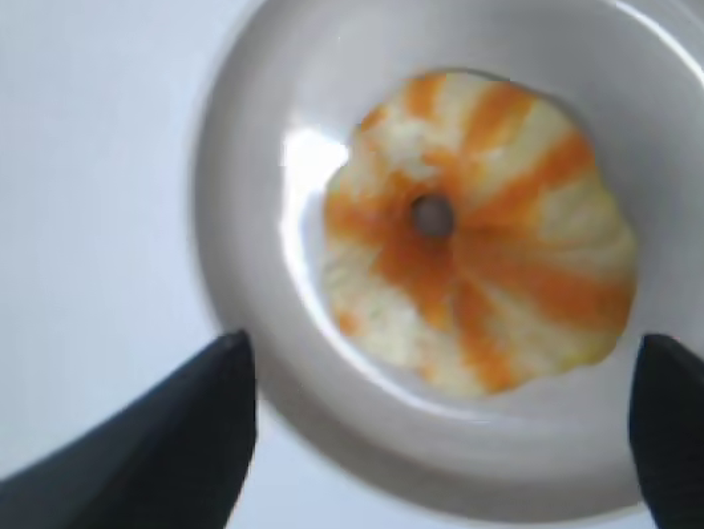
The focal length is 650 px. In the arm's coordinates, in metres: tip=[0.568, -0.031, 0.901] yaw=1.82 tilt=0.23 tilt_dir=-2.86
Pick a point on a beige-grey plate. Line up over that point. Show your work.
Beige-grey plate: at (594, 9)
Spot straight below the gripper: (438, 258)
Gap right in the picture ≈ 0.052 m
Gap up in the picture ≈ 0.087 m
Picture right, in the arm's axes = (cos(yaw), sin(yaw)) = (cos(1.82), sin(1.82)) = (-0.247, 0.969)
Picture up, in the arm's axes = (-sin(yaw), cos(yaw)) = (-0.969, -0.247)
Move = gap right × picture right + gap up × picture up = 0.052 × (-0.247, 0.969) + 0.087 × (-0.969, -0.247) = (-0.097, 0.029) m
Target = tip + move = (0.568, -0.031) + (-0.097, 0.029) = (0.471, -0.002) m
Distance to move = √((-0.097)² + 0.029²) = 0.101 m
Lined up to begin with (within 0.02 m)? 0.101 ≥ 0.02, so no
